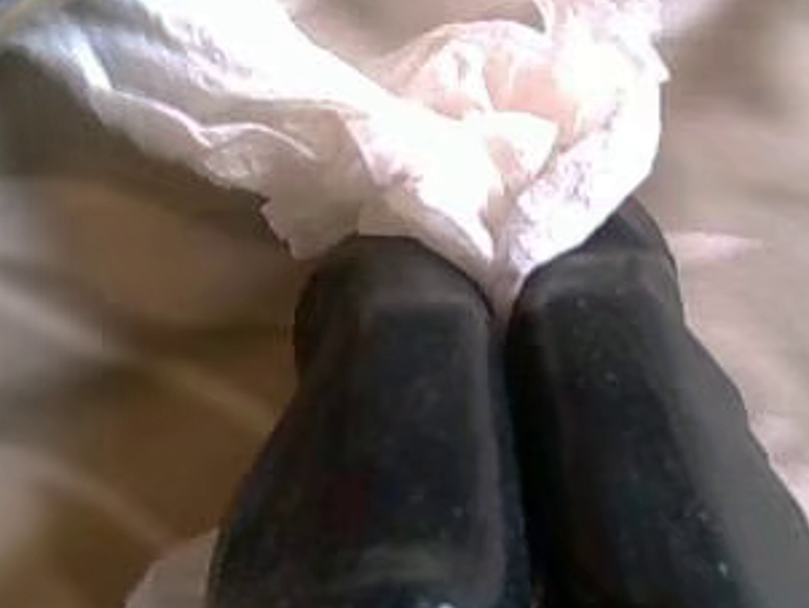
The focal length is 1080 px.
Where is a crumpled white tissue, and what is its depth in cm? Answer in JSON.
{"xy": [446, 135], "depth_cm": 8.8}
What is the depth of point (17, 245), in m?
0.10
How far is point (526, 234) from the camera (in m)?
0.09
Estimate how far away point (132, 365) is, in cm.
10.0
